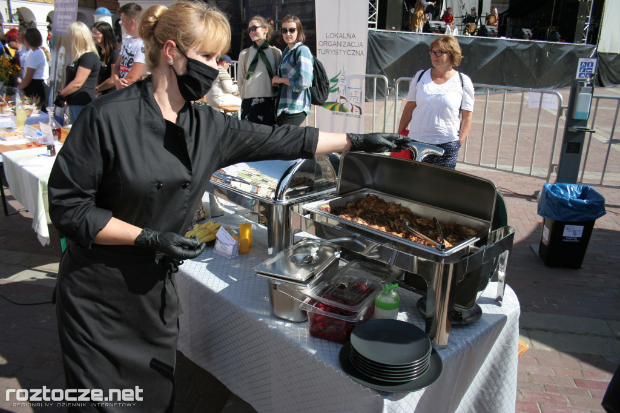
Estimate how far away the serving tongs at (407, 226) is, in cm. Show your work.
Edges: (402, 220), (445, 245)
Physical size ≈ 20.2 cm
Apparent size = √((445 − 402)² + (245 − 220)²) = 50 px
Focal length ≈ 430 px
Depth = focal length × physical size / apparent size = 430 × 20.2 / 50 = 173.7 cm
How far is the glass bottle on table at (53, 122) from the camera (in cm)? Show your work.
Edges: (49, 107), (59, 141)
Physical size ≈ 33.0 cm
Apparent size = √((59 − 49)² + (141 − 107)²) = 35 px
Depth = focal length × physical size / apparent size = 430 × 33.0 / 35 = 405.4 cm
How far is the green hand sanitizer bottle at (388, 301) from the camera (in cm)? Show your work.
Edges: (386, 282), (386, 319)
Physical size ≈ 14.5 cm
Apparent size = 319 − 282 = 37 px
Depth = focal length × physical size / apparent size = 430 × 14.5 / 37 = 168.5 cm
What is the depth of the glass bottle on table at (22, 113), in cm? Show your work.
Edges: (21, 97), (22, 130)
Physical size ≈ 34.8 cm
Apparent size = √((22 − 21)² + (130 − 97)²) = 33 px
Depth = focal length × physical size / apparent size = 430 × 34.8 / 33 = 453.5 cm
